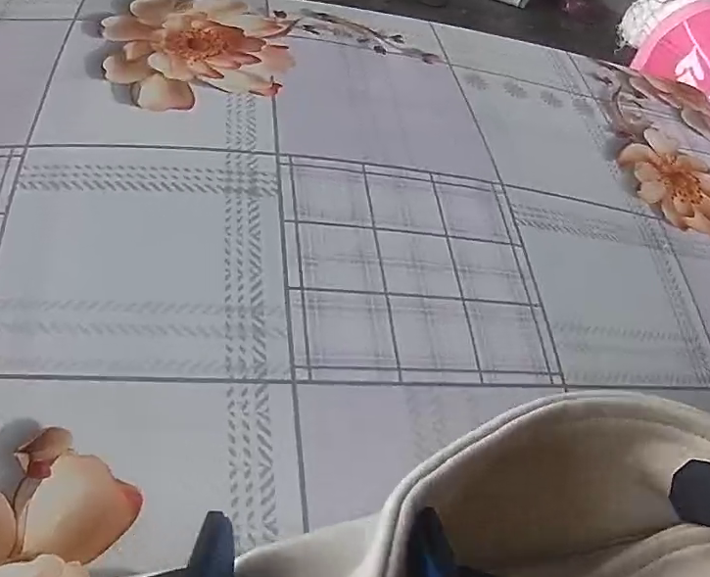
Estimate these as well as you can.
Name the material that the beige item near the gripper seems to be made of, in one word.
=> Fabric
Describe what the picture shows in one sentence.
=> A gripper's dark fingertips are next to a beige item with curved, seamed edges, with a pink and white item partly visible in the far corner.
Is the spot located at (143,267) located more distant from the camera compared to the spot at (234,117)?
=> nope
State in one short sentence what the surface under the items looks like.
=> It is a pale surface with grey checked lines and large orange flowers.
